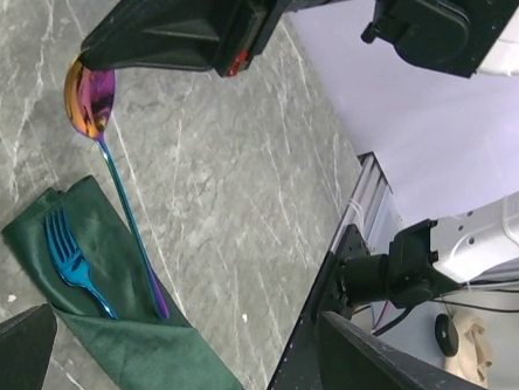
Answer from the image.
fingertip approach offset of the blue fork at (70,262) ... 0.120 meters
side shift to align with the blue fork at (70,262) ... Left 0.086 meters
